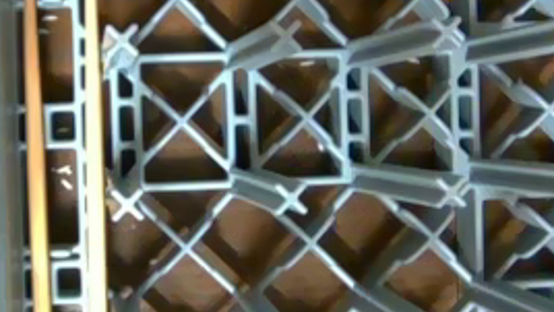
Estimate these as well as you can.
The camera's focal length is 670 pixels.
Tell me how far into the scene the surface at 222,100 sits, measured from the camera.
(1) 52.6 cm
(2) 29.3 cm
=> (2) 29.3 cm
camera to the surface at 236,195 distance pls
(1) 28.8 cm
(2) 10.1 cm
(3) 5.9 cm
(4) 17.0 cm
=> (1) 28.8 cm
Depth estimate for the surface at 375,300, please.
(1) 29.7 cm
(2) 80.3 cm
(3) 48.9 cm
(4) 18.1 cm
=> (1) 29.7 cm
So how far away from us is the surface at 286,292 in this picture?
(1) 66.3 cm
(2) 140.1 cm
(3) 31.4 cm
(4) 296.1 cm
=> (3) 31.4 cm
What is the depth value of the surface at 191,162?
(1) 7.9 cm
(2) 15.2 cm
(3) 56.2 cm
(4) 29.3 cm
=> (4) 29.3 cm
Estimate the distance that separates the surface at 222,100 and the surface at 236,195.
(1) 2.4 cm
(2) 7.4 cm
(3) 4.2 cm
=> (3) 4.2 cm
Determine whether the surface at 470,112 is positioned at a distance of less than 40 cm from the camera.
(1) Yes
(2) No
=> (1) Yes
